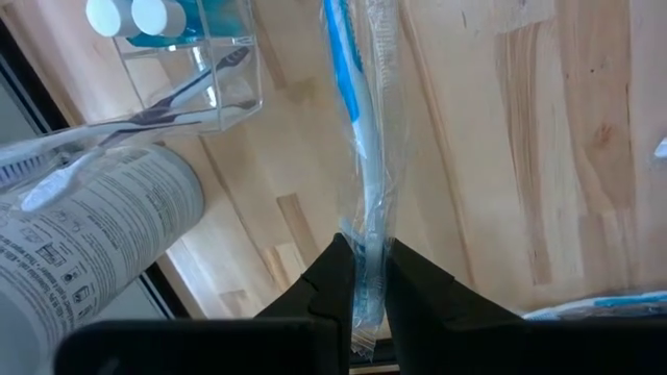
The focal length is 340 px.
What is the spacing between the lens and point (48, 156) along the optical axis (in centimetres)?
17.6

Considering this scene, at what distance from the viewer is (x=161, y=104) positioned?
0.23 meters

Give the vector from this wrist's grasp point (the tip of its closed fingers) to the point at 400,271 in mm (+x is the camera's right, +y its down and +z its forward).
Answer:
(5, 0, -29)

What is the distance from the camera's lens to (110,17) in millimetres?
196

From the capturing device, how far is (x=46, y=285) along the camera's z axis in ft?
0.64

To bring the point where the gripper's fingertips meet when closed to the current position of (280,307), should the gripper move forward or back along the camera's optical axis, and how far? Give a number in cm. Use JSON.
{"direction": "back", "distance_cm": 4.7}

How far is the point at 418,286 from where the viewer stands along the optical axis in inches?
2.80

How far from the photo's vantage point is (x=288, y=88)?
291mm

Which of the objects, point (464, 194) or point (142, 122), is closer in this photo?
point (142, 122)

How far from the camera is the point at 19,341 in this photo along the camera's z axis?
0.18 meters

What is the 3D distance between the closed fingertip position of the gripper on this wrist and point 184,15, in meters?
0.19

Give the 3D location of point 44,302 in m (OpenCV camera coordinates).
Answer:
(-0.169, 0.065, 0.193)

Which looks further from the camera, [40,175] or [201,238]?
[201,238]

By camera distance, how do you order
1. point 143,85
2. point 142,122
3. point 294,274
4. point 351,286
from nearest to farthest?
point 351,286 < point 142,122 < point 143,85 < point 294,274

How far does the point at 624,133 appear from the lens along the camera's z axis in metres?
0.26

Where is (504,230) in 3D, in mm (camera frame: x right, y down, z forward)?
(155, 37, 310)

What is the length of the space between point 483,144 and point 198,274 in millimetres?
341

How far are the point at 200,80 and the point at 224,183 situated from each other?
0.389 ft

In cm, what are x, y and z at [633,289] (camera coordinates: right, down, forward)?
(27.6, 9.2, 31.1)

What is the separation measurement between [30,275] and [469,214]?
12.62 inches

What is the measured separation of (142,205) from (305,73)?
0.17m

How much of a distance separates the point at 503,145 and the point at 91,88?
0.39 meters

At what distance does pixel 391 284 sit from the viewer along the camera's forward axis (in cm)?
8.8

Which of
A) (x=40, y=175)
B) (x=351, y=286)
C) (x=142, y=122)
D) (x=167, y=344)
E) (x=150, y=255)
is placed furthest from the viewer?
(x=150, y=255)

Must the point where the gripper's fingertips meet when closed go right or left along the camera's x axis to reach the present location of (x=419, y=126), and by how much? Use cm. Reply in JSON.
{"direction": "right", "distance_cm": 6.0}

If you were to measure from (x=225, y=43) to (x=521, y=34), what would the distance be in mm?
218

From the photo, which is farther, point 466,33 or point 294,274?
point 294,274
